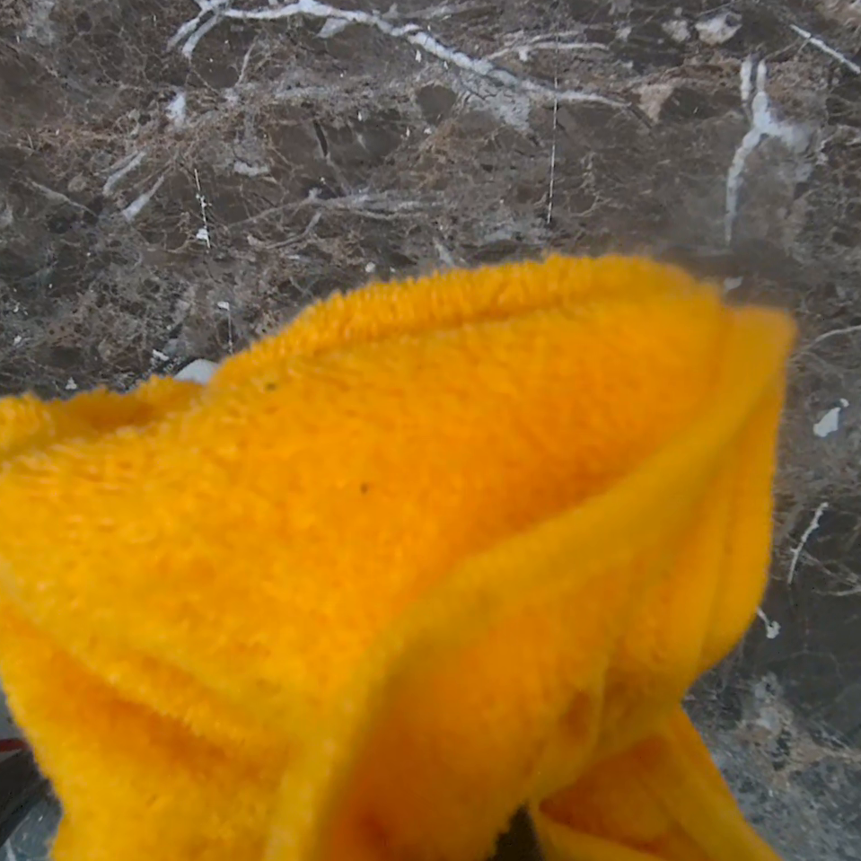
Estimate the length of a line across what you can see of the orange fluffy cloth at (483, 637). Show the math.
Physical size ~ 10.8 cm
Edges: (6, 687), (754, 609)
Apparent size = sqrt((754 - 6)**2 + (687 - 609)**2) = 752 px
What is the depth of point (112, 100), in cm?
26.9
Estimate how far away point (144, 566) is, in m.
0.069
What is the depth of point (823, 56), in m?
0.226
